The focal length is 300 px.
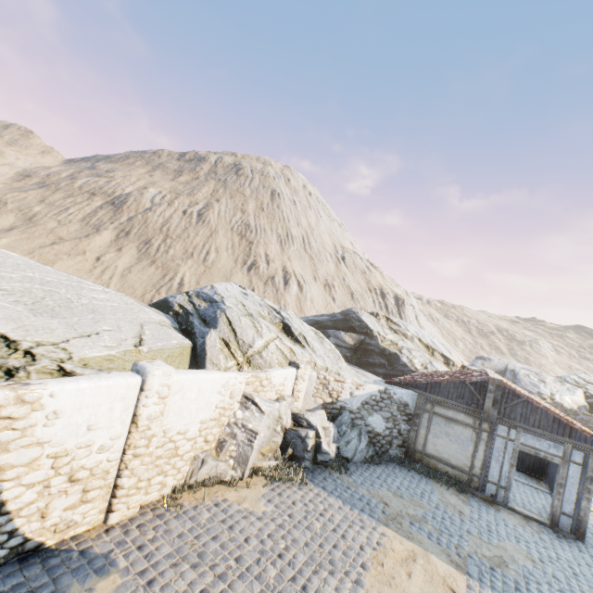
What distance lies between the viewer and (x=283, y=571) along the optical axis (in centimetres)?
600

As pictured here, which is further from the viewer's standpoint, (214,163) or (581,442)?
(214,163)

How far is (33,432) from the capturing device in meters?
4.85

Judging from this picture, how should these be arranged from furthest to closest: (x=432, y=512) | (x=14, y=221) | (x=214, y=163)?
1. (x=214, y=163)
2. (x=14, y=221)
3. (x=432, y=512)

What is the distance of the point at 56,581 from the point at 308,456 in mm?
7044

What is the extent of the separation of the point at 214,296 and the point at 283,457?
24.8 feet

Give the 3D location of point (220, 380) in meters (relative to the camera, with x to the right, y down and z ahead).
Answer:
(-2.11, 2.34, 8.27)

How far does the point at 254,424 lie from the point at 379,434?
252 inches

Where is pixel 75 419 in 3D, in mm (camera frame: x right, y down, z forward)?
(-3974, 2208, 5332)

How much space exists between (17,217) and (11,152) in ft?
127

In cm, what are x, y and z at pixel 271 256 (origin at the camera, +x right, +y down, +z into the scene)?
(-440, -696, 5122)

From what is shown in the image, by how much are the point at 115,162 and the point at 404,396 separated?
8578 cm

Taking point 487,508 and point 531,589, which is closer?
point 531,589

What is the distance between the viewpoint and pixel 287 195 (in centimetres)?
7250

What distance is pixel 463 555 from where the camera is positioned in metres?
7.80

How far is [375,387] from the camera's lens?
1276 cm

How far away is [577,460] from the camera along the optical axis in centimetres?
1025

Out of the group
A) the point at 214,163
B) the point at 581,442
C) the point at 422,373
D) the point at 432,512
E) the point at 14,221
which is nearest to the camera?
the point at 432,512

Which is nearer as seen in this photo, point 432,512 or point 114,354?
point 114,354

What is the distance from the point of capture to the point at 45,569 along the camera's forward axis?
4922 millimetres

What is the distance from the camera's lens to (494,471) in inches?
446

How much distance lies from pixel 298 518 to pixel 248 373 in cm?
401

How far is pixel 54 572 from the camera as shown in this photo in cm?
491
